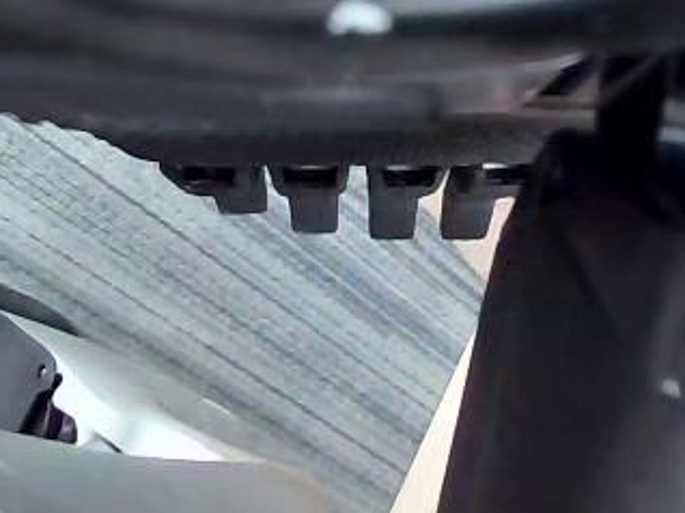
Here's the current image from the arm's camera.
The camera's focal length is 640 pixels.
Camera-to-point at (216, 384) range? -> 57.0 centimetres
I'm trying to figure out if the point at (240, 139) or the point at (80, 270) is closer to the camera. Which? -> The point at (240, 139)
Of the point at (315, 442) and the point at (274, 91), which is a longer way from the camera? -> The point at (315, 442)
